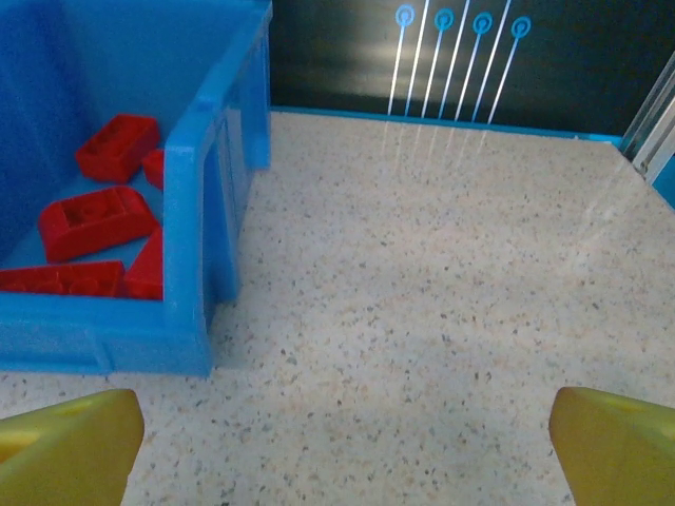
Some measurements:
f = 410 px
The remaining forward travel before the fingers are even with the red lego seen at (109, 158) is 8 in.
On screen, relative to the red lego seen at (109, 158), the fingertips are lower.
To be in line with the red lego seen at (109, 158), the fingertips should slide 6 in to the left.
